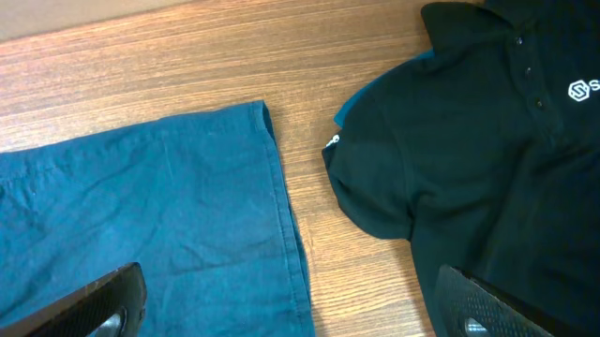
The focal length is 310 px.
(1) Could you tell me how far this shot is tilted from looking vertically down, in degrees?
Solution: 12
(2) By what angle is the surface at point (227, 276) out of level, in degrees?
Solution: 2
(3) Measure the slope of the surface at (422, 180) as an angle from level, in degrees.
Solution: 3
